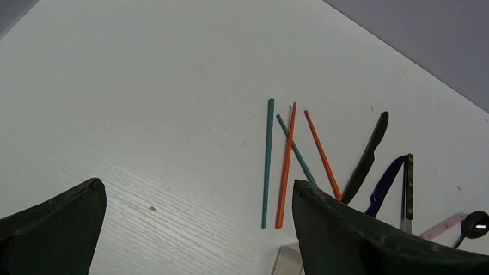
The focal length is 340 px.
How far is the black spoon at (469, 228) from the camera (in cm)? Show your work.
Real size ≈ 3.3 cm
Edges: (465, 218), (474, 238)
Size in pixels = √((474 − 465)² + (238 − 218)²) = 22 px
Depth = focal length × real size / size in pixels = 340 × 3.3 / 22 = 51.0 cm
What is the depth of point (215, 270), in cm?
38.6
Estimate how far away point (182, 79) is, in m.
0.457
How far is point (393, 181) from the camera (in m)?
0.525
